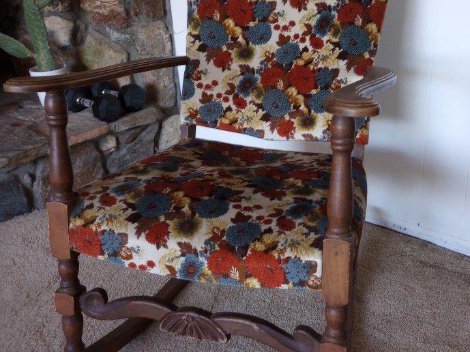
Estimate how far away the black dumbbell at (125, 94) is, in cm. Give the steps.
Endpoints: (93, 97), (147, 97)
Real size ≈ 19.9 cm
Size in pixels = 147 - 93 = 54 px
Focal length ≈ 570 px
Distance from the camera = focal length × real size / size in pixels = 570 × 19.9 / 54 = 210.1 cm
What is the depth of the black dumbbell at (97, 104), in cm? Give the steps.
Endpoints: (66, 103), (123, 109)
Real size ≈ 20.8 cm
Size in pixels = √((123 - 66)² + (109 - 103)²) = 57 px
Distance from the camera = focal length × real size / size in pixels = 570 × 20.8 / 57 = 208.0 cm
